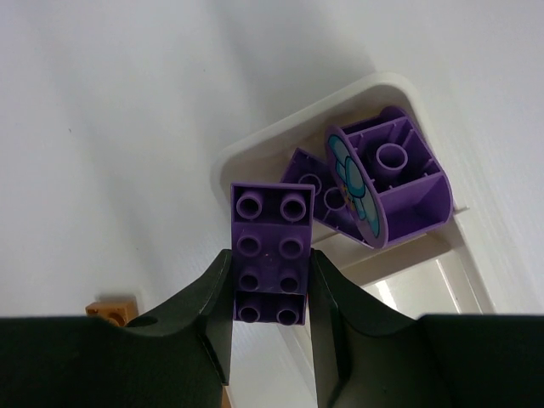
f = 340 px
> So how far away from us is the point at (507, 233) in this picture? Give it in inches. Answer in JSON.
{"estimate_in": 7.8}
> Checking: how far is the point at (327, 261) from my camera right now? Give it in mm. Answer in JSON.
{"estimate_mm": 124}
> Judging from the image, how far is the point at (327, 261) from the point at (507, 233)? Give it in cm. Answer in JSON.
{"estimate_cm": 14.0}
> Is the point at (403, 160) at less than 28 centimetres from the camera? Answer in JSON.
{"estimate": true}
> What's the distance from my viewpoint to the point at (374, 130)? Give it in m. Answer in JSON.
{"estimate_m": 0.144}
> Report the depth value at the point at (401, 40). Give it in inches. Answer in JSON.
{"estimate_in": 7.5}
